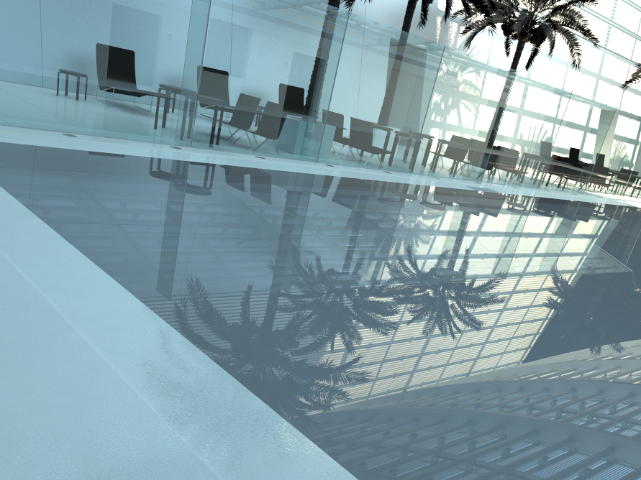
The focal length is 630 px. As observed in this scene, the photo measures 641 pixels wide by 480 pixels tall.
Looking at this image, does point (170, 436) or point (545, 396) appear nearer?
point (170, 436)

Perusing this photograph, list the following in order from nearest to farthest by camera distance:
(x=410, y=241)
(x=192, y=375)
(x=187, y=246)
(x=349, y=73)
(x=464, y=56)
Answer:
(x=192, y=375) < (x=187, y=246) < (x=410, y=241) < (x=349, y=73) < (x=464, y=56)

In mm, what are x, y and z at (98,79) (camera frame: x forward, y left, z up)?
(9480, 3177, 2260)

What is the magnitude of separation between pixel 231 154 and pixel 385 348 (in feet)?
25.0

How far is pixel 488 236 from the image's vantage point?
361 inches

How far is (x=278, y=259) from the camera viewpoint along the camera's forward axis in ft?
18.3

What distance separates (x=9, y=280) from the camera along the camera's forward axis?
3668 mm

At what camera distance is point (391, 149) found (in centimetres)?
1400

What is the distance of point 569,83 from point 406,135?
64.0 ft

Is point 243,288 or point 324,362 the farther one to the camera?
point 243,288

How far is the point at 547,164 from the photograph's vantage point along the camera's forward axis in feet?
60.4

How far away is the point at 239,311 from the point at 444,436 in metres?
1.66

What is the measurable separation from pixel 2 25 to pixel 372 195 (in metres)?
5.62

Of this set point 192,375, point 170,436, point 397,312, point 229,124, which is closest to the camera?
point 170,436

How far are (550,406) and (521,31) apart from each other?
21.4 meters

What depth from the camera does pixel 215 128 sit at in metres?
11.0

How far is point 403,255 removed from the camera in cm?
682

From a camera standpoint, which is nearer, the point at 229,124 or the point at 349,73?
the point at 229,124

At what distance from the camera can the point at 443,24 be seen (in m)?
24.0

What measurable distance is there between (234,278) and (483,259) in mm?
3795

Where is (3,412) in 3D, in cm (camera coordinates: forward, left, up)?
(237, 125, -67)

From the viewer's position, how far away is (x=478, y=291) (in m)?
6.05

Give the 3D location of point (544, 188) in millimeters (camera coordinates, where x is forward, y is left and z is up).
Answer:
(18770, -6428, 1421)
